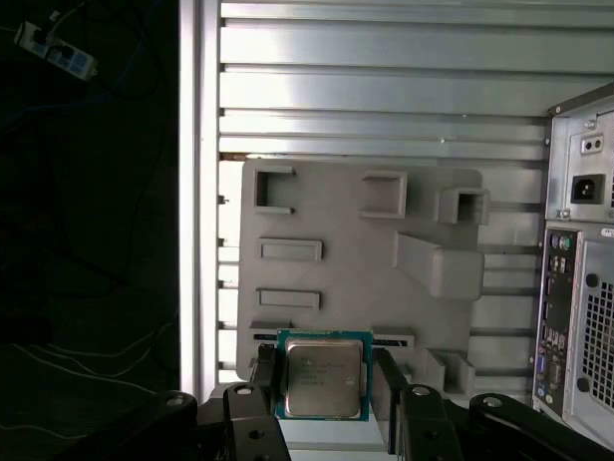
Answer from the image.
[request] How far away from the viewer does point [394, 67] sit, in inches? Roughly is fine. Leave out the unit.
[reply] 14
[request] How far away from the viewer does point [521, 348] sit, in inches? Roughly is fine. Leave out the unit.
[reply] 15
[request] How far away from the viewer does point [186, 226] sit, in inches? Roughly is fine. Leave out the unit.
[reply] 15
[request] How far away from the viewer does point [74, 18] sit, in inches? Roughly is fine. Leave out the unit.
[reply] 46
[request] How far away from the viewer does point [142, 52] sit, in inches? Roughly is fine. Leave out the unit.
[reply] 46
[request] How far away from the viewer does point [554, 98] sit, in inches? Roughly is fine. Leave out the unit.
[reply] 14
